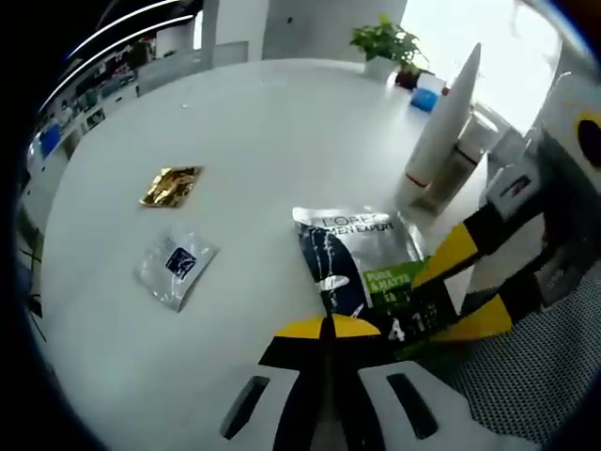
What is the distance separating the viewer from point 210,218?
15.5 cm

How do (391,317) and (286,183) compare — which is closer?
(391,317)

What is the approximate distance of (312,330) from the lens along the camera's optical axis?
87 millimetres

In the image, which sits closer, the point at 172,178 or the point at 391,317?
the point at 391,317

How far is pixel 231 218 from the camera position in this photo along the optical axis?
0.158 metres

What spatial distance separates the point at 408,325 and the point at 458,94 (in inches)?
7.05

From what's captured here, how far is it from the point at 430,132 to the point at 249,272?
0.185 m

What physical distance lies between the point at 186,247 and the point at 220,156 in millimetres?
124

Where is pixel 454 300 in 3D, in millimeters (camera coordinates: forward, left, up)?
(140, -118, -62)

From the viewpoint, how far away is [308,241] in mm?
153

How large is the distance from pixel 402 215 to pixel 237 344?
18.0 centimetres

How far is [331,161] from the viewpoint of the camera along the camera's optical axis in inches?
8.78

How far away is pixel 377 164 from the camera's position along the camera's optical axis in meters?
0.235

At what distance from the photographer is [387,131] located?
0.309 m

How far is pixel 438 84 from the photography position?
0.436 metres

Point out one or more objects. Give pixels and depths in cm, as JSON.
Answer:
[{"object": "tall tapered tube", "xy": [441, 117], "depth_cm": 12.0}, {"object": "shorter container", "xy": [455, 169], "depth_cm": 14.9}]

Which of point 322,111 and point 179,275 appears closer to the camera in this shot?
point 179,275

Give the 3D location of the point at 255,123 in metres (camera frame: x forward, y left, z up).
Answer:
(0.260, 0.098, 0.163)
